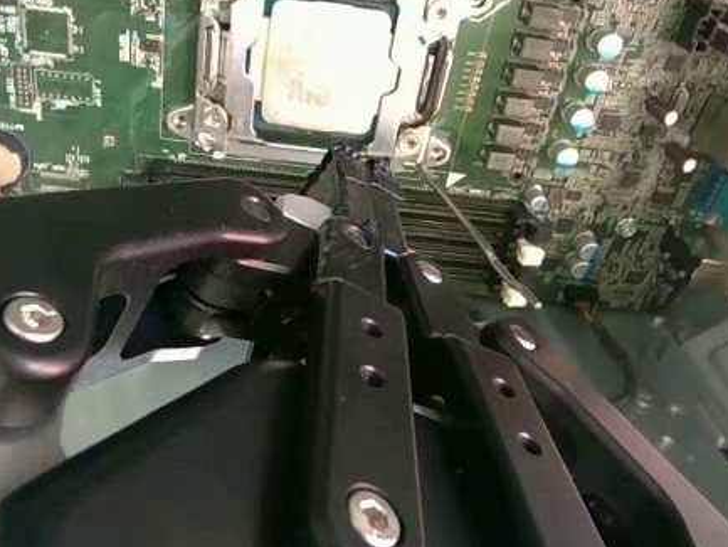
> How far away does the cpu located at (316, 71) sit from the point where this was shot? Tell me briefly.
Around 8.5 inches.
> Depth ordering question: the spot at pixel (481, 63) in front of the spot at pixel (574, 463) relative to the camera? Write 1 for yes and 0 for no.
0
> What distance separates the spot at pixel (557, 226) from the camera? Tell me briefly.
Close to 10.6 inches.
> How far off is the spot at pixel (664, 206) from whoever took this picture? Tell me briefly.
10.5 inches.
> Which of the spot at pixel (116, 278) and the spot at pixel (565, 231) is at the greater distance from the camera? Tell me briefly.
The spot at pixel (565, 231) is more distant.
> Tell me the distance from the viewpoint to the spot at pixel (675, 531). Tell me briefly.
The camera is 3.6 inches from the spot at pixel (675, 531).
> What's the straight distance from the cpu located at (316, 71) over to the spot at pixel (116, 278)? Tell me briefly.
About 5.8 inches, straight-line.
